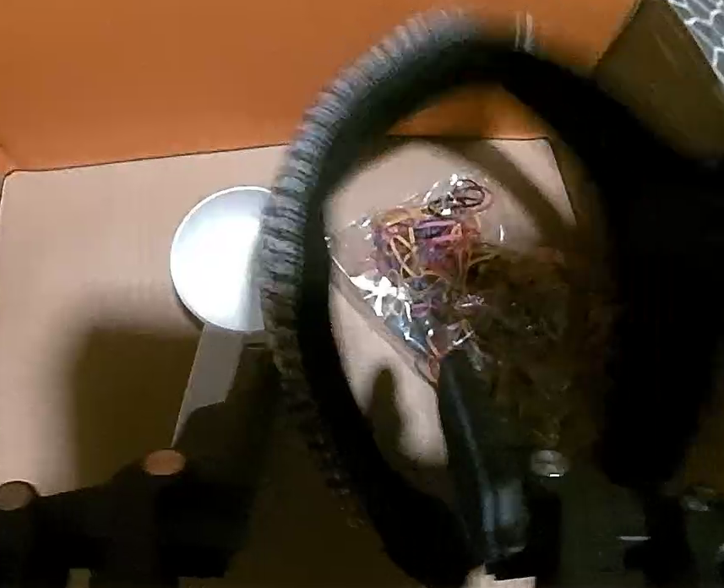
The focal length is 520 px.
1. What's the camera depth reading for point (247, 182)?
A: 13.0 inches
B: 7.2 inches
B
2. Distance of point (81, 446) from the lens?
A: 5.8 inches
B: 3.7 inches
A
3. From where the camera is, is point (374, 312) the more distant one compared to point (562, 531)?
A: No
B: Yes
B
